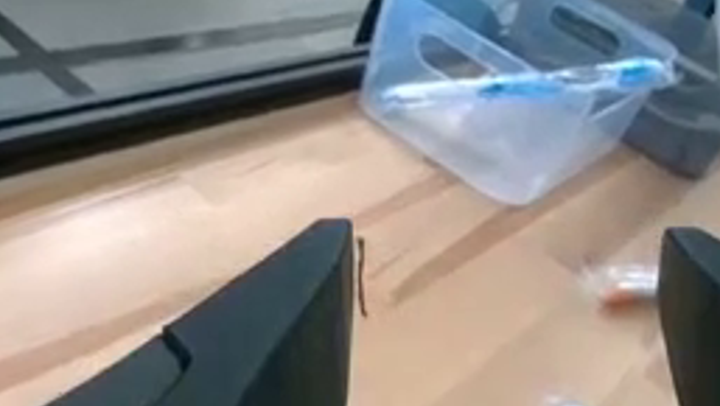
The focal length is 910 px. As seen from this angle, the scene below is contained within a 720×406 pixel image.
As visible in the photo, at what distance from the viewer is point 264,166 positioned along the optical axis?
45.5cm

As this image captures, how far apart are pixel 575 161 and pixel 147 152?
0.252 meters

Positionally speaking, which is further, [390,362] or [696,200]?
[696,200]

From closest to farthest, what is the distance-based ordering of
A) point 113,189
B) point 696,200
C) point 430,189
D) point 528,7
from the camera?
point 113,189, point 430,189, point 696,200, point 528,7

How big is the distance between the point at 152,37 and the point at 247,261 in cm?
223.1

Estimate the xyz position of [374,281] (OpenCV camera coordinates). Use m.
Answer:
(0.007, 0.034, 0.406)

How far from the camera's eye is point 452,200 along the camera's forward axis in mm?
492

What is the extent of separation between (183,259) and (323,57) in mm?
212

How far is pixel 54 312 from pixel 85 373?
3.0cm

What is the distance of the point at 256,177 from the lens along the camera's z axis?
0.445 meters

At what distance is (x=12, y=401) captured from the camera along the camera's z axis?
0.292 meters

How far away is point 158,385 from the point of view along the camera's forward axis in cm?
7.0

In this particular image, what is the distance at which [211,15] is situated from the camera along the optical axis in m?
2.775

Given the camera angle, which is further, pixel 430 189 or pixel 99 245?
pixel 430 189

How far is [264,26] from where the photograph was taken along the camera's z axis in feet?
9.272

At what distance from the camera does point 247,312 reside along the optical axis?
84 millimetres

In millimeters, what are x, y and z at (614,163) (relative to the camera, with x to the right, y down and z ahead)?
(175, -27, 612)

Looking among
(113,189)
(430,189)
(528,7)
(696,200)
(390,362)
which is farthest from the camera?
(528,7)

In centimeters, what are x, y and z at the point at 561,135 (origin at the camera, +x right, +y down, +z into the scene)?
(10.9, -3.6, 48.1)

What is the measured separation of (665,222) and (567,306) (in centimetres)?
15.4

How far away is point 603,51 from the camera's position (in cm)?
62.8

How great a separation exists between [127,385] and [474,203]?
435mm
